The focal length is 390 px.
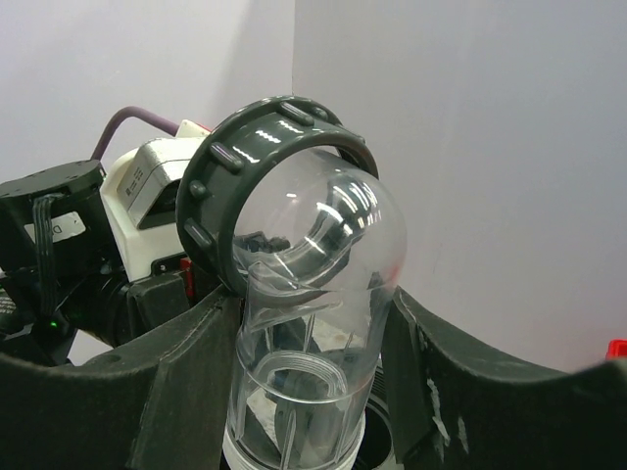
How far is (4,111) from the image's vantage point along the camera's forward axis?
527mm

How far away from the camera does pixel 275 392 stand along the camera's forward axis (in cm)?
11.2

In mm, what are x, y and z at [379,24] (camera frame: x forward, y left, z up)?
(712, -123, 400)

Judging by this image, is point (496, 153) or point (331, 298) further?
point (496, 153)

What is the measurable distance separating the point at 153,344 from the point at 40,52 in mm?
637

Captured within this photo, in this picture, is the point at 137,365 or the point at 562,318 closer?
the point at 137,365

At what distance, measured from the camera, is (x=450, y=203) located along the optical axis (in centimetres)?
71.8

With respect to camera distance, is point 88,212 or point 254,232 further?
point 88,212

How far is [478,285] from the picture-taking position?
0.724m

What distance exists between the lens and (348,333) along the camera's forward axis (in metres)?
0.110

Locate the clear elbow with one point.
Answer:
(313,245)

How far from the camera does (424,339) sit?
0.089 meters

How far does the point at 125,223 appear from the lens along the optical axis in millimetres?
174

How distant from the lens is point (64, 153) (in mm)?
596

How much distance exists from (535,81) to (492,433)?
660 millimetres

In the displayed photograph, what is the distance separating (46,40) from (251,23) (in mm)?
364

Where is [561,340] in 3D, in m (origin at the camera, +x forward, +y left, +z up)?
(0.648, -0.422, -0.172)

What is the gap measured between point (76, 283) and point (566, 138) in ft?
2.121
